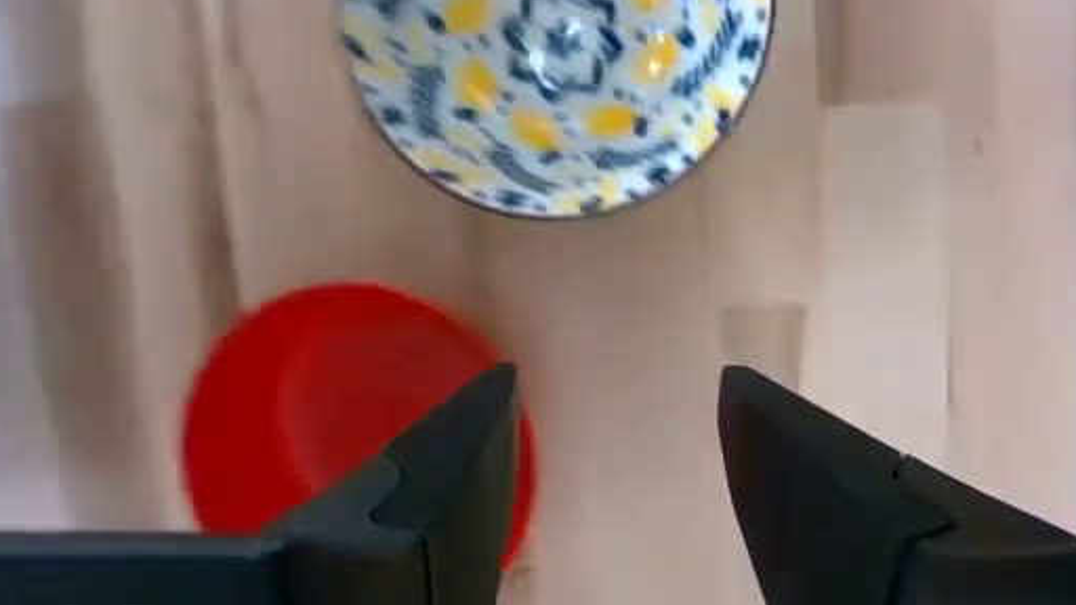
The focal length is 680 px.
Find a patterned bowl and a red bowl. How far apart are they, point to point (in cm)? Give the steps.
Patterned bowl: at (553, 45), depth ≈ 23.8 cm
Red bowl: at (312, 423), depth ≈ 27.5 cm
Gap across the image ≈ 17.1 cm
Depth gap = 27.5 - 23.8 = 3.7 cm
Distance = √(gap across the image² + depth gap²) = √(17.1² + 3.7²) = 17.5 cm
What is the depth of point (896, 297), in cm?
26.0
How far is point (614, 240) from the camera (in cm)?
26.1
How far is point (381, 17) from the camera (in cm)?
20.6
